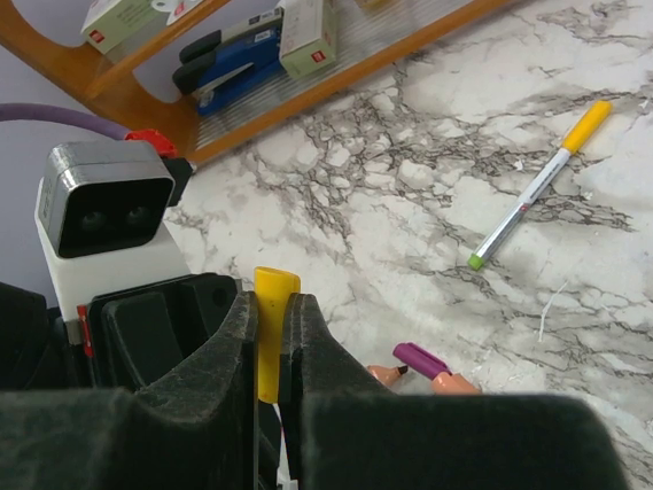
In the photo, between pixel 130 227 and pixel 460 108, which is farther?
pixel 460 108

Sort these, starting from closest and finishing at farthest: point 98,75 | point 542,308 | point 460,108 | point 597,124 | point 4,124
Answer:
point 542,308
point 597,124
point 460,108
point 98,75
point 4,124

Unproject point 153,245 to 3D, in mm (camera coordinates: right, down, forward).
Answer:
(-75, 0, 211)

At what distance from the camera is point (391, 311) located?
0.374 m

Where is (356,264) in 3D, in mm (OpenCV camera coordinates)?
(24, 16, 412)

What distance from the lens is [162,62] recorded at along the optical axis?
61.1 centimetres

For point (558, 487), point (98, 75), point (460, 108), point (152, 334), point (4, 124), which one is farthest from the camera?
point (4, 124)

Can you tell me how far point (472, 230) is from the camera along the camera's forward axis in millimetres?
368

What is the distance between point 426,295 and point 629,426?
0.470 ft

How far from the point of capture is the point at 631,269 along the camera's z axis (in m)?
0.300

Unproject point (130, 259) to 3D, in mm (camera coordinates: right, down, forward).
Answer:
(-81, 6, 202)

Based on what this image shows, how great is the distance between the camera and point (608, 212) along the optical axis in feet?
1.056

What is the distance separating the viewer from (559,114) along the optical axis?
373 millimetres

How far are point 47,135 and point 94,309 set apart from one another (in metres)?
0.529

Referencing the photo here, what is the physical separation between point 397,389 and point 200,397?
0.945 ft

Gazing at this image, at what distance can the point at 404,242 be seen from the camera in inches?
15.59

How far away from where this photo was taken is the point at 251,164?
1.826ft

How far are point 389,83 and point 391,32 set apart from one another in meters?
0.061

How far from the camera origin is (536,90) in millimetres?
394

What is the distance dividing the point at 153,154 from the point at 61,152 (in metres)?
0.033

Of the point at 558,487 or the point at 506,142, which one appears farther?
the point at 506,142

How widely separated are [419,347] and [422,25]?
31.9 centimetres

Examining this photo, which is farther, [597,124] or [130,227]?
[597,124]
